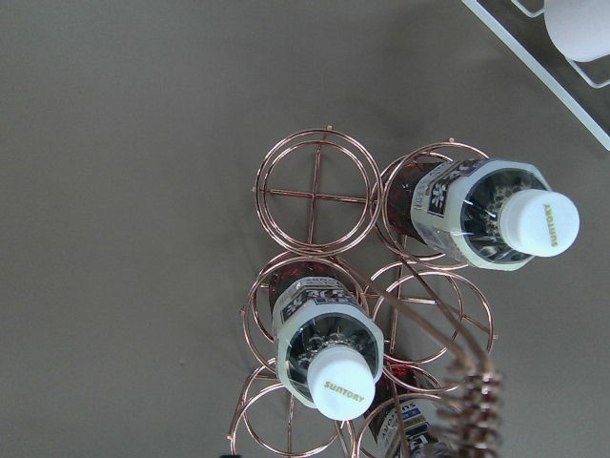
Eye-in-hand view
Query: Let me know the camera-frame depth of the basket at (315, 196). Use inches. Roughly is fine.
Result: Roughly 17 in from the viewpoint.
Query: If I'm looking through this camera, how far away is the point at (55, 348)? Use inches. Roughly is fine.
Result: Maybe 17 in.
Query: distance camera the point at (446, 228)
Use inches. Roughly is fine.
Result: The camera is 11 in from the point at (446, 228).
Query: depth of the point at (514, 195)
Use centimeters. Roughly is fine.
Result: It's 25 cm away.
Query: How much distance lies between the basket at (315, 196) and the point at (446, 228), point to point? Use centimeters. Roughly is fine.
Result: It comes to 18 cm.
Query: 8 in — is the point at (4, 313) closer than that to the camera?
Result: no
